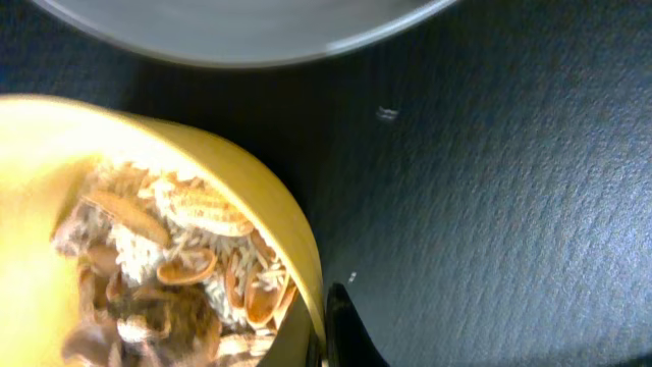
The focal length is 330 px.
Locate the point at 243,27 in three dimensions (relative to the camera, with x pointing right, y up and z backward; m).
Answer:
(-0.025, 0.047, -0.098)

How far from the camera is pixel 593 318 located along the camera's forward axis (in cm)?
11.4

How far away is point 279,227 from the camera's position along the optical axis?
8.8cm

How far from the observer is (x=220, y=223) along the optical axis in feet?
0.362

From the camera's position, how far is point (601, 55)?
0.089 metres

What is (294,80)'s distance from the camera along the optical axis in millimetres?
104

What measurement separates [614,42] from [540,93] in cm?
2.1

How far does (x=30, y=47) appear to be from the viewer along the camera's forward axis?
11.4 centimetres

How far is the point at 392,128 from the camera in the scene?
10.4 cm

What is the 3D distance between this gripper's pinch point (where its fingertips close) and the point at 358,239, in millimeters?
30

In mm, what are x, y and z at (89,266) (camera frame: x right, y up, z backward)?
(-85, -29, -117)

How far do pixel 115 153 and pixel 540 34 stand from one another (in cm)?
13.4

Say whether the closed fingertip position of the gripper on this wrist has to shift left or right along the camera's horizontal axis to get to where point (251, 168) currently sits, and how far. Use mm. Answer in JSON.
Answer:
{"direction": "left", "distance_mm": 23}

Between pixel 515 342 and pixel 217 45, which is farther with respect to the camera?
pixel 515 342

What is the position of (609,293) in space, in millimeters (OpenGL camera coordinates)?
(95, -36, -110)

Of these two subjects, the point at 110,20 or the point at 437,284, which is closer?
the point at 110,20

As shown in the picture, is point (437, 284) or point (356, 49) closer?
point (356, 49)

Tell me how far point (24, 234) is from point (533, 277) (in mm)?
173

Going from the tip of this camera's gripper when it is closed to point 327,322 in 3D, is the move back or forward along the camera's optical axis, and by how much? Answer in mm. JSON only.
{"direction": "back", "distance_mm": 20}

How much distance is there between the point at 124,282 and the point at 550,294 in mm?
149

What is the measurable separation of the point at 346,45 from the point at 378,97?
1.8cm

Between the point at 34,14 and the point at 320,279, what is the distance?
0.131m

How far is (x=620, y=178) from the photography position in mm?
98

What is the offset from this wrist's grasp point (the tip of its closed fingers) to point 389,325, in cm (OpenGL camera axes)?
(2.5, -2.1, -3.3)

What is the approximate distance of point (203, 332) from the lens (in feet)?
0.377
